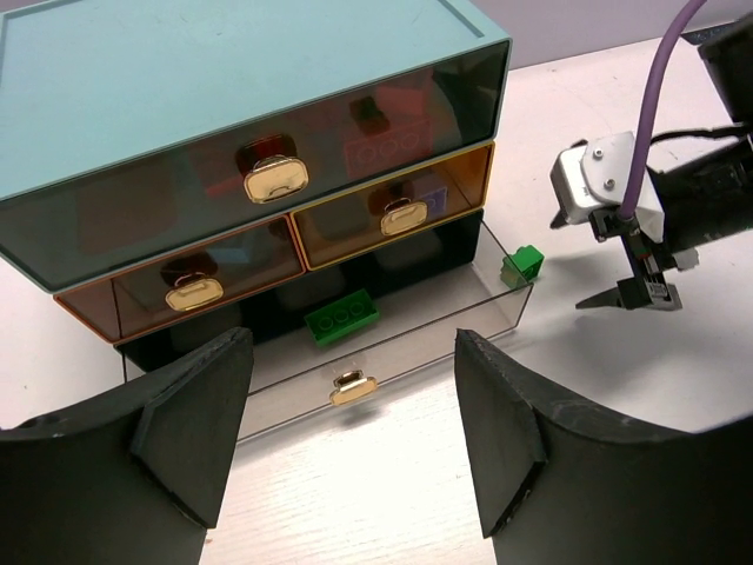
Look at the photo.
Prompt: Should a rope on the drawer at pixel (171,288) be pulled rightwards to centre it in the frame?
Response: yes

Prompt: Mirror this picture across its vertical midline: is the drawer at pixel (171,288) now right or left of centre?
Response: right

